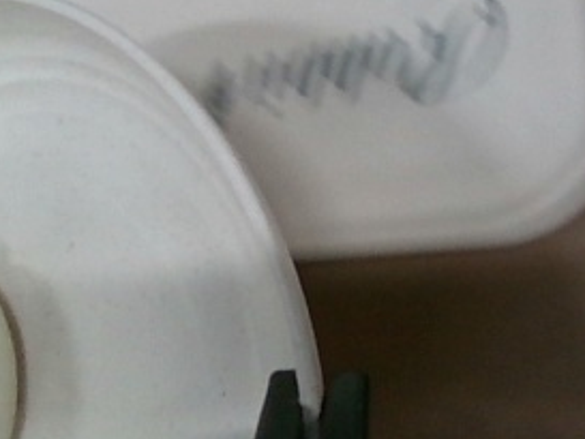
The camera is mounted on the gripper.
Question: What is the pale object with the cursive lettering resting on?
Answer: It appears to be resting on a brown surface.

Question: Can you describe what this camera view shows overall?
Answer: A round, whitish dish-like object fills the left side, and a pale object with rounded corners and dark cursive lettering sits at the upper right. Both are over a brown surface, and two dark gripper tips show at the bottom edge. The picture is rather blurry.

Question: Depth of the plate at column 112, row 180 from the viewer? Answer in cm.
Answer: about 19.8 centimeters

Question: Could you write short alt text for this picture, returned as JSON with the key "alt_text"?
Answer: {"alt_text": "Blurry close-up of a round white dish beside a pale object with upside-down cursive lettering, above a brown surface"}

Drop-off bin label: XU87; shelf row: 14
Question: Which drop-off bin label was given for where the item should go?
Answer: XU87

